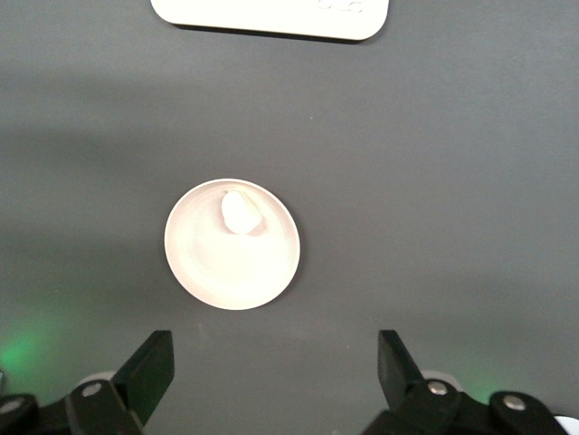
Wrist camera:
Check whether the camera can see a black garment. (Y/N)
N

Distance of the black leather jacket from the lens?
I can't spot any black leather jacket.

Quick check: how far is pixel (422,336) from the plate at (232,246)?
329 mm

